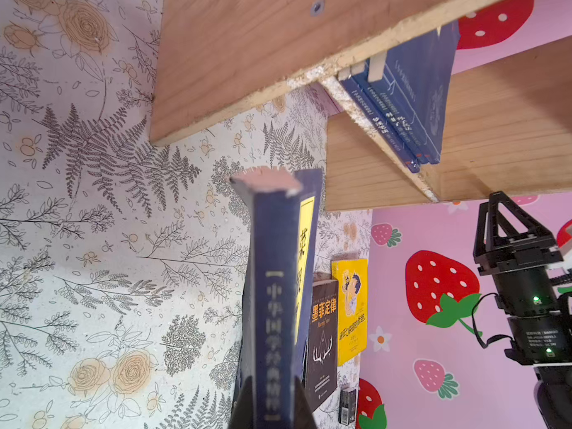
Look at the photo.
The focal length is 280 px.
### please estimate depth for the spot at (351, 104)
The spot at (351, 104) sits about 24.0 cm away.

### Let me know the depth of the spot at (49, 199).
The depth is 22.5 cm.

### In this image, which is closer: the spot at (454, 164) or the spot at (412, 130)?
The spot at (412, 130) is closer.

